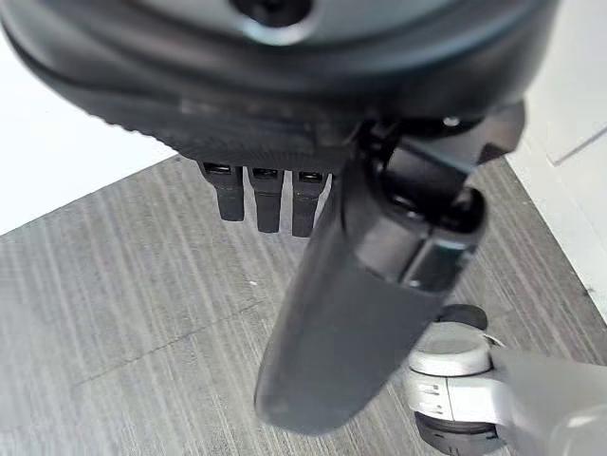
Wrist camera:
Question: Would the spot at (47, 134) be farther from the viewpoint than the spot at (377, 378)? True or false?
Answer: true

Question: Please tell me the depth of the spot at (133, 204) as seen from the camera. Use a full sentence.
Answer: The camera is separated from the spot at (133, 204) by 29.3 inches.

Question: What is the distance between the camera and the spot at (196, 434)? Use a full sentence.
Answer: The z-distance from the camera to the spot at (196, 434) is 25.3 inches.

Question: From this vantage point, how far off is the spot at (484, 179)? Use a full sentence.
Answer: The z-distance from the camera to the spot at (484, 179) is 26.9 inches.

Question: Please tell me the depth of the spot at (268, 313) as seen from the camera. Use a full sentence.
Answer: The range from the camera to the spot at (268, 313) is 25.2 inches.

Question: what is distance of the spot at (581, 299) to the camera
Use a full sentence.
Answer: The camera's distance to the spot at (581, 299) comes out to 24.2 inches.

